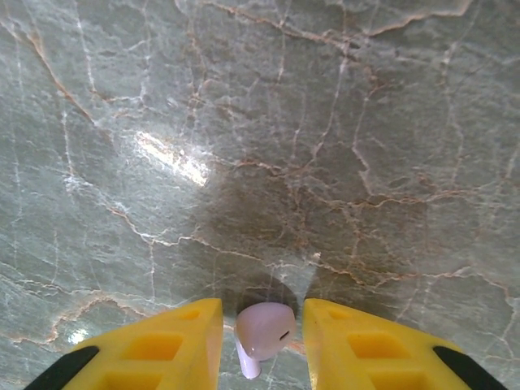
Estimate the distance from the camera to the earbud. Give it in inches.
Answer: 3.4
